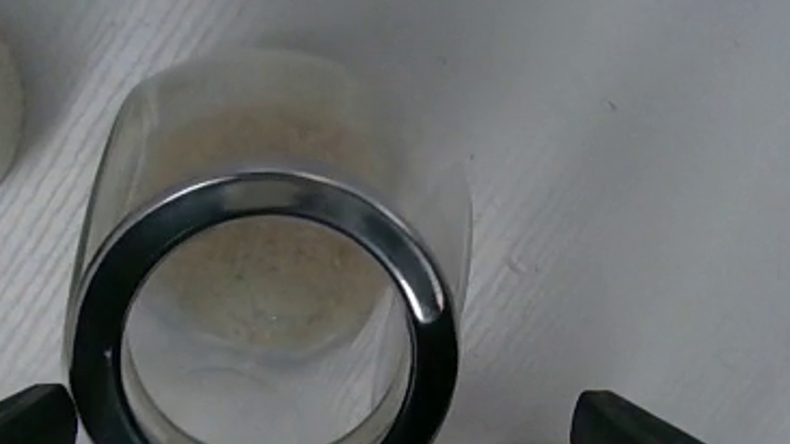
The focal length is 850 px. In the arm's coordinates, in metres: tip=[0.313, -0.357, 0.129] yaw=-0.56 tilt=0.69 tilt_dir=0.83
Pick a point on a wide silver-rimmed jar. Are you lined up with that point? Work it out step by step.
Wide silver-rimmed jar: at (273, 259)
Going straight down, the gripper lands at: (285, 299)
Gap right in the image ≈ -0.004 m
Gap up in the image ≈ 0.012 m
Image right, in the arm's axes = (cos(yaw), sin(yaw)) = (cos(-0.56), sin(-0.56)) = (0.847, -0.531)
Image up, in the arm's axes = (-sin(yaw), cos(yaw)) = (0.531, 0.847)
Move = gap right × image right + gap up × image up = -0.004 × (0.847, -0.531) + 0.012 × (0.531, 0.847) = (0.003, 0.012) m
New position = tip + move = (0.313, -0.357) + (0.003, 0.012) = (0.316, -0.345) m
Length of the move = √(0.003² + 0.012²) = 0.012 m
Lined up (within 0.02 m)? 0.012 < 0.02, so yes
